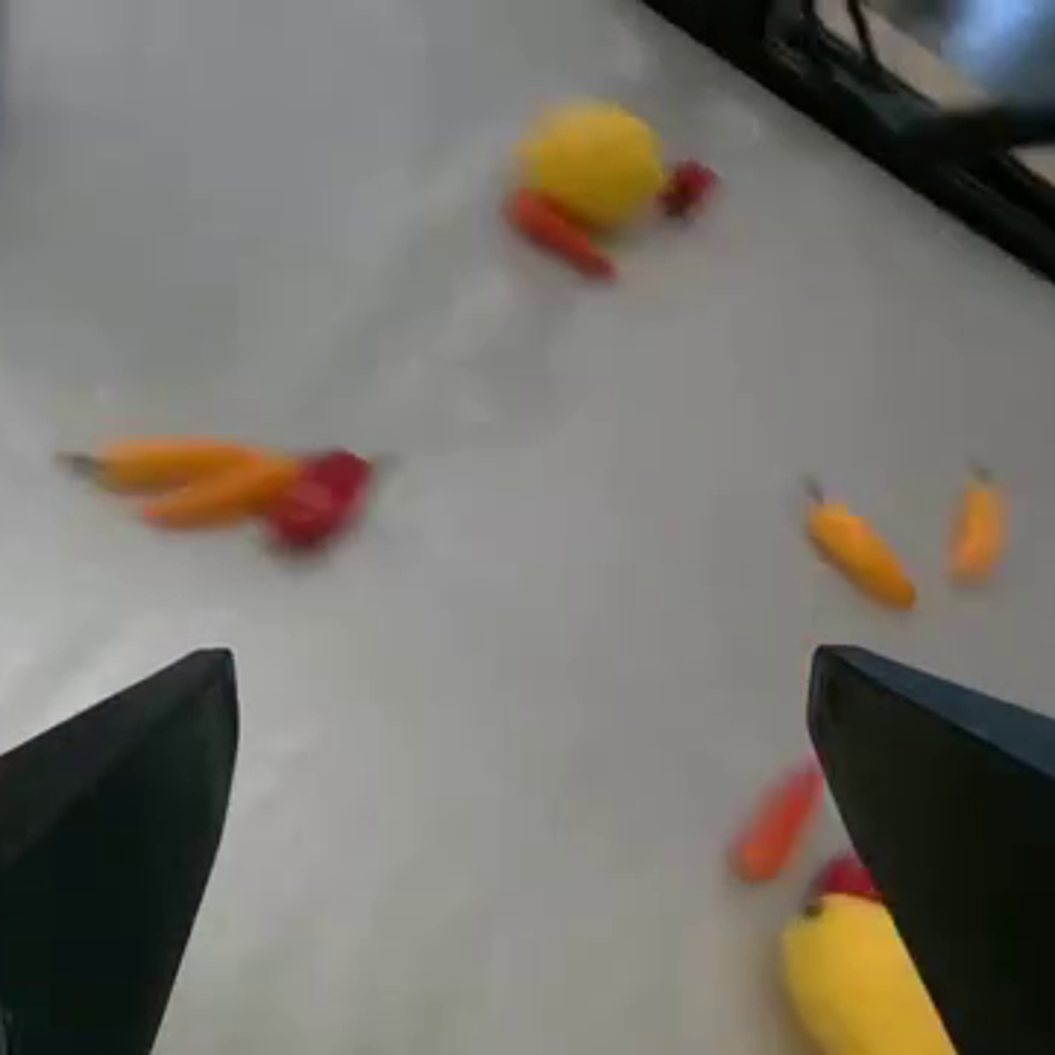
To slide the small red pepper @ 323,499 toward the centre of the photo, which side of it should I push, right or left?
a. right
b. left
b
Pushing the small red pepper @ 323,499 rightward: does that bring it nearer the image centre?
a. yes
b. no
a
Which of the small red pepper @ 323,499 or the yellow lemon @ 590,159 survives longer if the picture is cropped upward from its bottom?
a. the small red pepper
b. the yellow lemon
b
